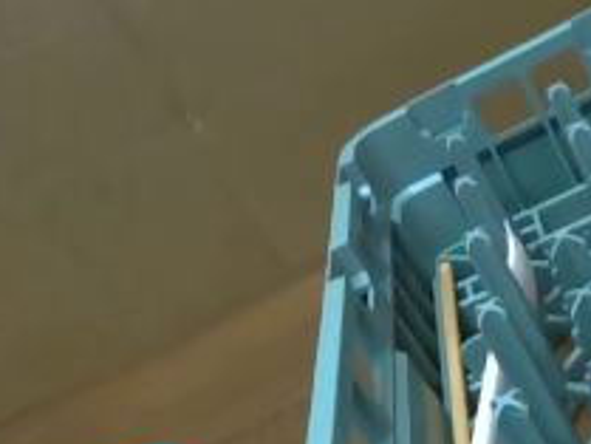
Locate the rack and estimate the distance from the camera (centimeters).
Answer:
[374, 315], 37.2 centimeters

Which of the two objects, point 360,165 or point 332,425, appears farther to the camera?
point 360,165

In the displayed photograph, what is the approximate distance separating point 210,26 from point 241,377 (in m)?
0.22

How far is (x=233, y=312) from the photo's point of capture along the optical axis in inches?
26.15

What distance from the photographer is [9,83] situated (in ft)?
1.99

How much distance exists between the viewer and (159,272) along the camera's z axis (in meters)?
0.66

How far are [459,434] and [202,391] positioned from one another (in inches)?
9.65

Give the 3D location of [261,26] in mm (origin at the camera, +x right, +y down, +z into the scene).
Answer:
(-20, -123, 587)

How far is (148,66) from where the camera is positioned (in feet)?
1.97

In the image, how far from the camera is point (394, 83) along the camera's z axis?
0.60m

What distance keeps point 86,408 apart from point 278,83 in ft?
0.89

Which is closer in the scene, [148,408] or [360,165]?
[360,165]

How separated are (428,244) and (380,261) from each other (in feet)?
0.23

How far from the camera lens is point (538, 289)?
445 millimetres

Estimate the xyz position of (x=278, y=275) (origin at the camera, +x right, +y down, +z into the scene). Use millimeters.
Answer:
(-11, 39, 657)

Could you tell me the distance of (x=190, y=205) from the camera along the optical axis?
639 millimetres

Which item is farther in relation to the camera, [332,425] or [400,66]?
[400,66]

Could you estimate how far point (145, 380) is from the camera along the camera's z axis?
648 mm

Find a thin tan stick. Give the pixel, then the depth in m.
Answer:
[456, 383], 0.399 m
